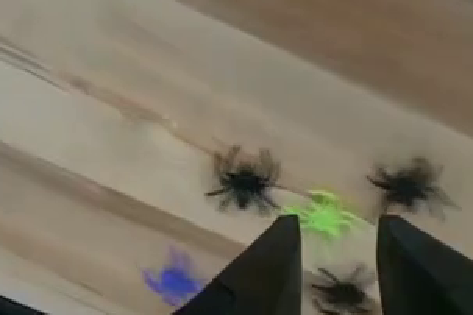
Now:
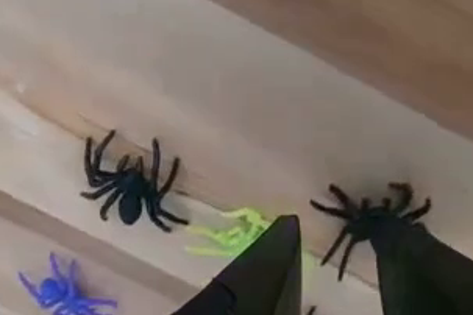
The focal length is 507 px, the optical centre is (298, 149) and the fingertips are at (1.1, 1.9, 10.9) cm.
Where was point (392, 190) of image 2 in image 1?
[415, 163]
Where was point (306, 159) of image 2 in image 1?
[360, 149]
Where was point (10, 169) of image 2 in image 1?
[153, 183]
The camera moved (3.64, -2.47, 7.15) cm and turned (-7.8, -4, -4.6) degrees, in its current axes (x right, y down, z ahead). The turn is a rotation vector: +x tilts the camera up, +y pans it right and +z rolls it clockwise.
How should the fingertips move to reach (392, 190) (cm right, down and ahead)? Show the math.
In image 1: (415, 163)
Lens distortion: small
Corrected for the turn = (415, 163) rotated by (7.8, 4, 4.6) degrees = (455, 104)
Shift in y = 104 − 190 = -86 px
Pixels from centre = 104 − 149 = -45 px
Depth = (focal length × move down − pixels from centre × move ahead) ÷ shift = (507 × (-2.47) − (-45) × 7.15) ÷ (-86) = (-1252.29 − (-321.75)) ÷ (-86) = -930.54 ÷ (-86) = 10.8 cm
Right of the camera = (x − centre x) × depth ÷ focal length = (392 − 298) × 10.8 ÷ 507 = 2.0 cm
Down from the camera = (y − centre y) × depth ÷ focal length = (190 − 149) × 10.8 ÷ 507 = 0.9 cm
From the fingertips = (right, down, depth) − fingertips = (2.0, 0.9, 10.8) − (1.1, 1.9, 10.9) = (0.9, -1.0, -0.1) cm
Between the fingers? yes
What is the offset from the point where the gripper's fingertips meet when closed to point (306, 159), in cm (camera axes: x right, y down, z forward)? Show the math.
In image 1: (360, 149)
Lens distortion: small
Corrected for the turn = (360, 149) rotated by (7.8, 4, 4.6) degrees = (400, 86)
Shift in x = 400 − 306 = 94 px
Pixels from centre = 400 − 298 = 102 px
Depth = (focal length × move right − pixels from centre × move ahead) ÷ shift = (507 × 3.64 − 102 × 7.15) ÷ 94 = (1845.48 − 729.3) ÷ 94 = 1116.18 ÷ 94 = 11.9 cm
Right of the camera = (x − centre x) × depth ÷ focal length = (306 − 298) × 11.9 ÷ 507 = 0.2 cm
Down from the camera = (y − centre y) × depth ÷ focal length = (159 − 149) × 11.9 ÷ 507 = 0.2 cm
From the fingertips = (right, down, depth) − fingertips = (0.2, 0.2, 11.9) − (1.1, 1.9, 10.9) = (-0.9, -1.7, 1.0) cm
Between the fingers? maybe
